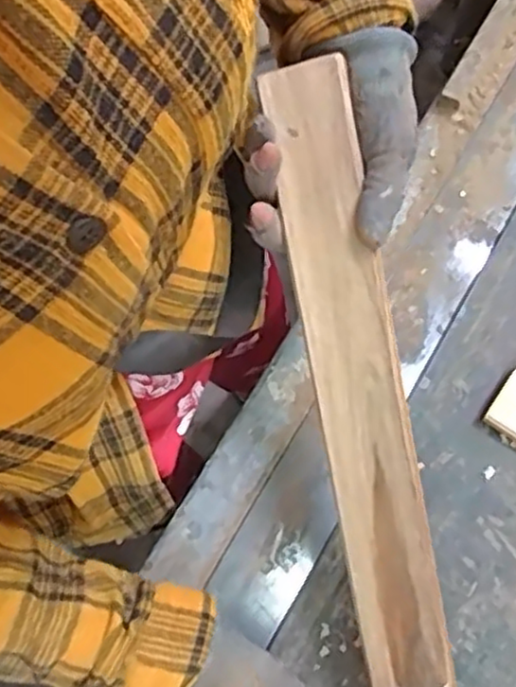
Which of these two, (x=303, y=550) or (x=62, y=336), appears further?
(x=303, y=550)

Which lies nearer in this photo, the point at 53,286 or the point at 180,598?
the point at 53,286

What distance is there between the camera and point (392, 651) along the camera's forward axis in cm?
40.7

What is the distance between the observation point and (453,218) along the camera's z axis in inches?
21.93

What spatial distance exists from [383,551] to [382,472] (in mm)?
47

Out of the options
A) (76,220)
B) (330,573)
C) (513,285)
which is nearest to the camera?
(76,220)

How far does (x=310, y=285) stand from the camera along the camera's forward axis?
1.288ft

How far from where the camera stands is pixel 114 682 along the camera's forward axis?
1.208ft

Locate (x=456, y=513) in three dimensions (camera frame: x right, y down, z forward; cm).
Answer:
(14.2, 12.1, 49.1)

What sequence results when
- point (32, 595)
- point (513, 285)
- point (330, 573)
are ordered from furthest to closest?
1. point (513, 285)
2. point (330, 573)
3. point (32, 595)

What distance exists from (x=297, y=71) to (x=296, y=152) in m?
0.042

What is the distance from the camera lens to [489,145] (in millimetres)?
580

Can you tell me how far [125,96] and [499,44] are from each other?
0.519 m

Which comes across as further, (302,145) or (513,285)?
(513,285)

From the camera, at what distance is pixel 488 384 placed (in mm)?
510

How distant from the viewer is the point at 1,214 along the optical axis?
17.3cm

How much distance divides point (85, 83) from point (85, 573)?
29.2cm

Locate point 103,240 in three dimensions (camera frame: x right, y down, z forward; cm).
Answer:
(-4.3, -2.9, 19.9)

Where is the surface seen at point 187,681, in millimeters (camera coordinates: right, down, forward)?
(-36, 177, 364)

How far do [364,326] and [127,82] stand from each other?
22.9 centimetres

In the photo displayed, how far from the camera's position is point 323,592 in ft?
1.573

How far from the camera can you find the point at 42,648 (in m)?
0.359

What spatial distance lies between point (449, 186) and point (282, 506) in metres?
0.288
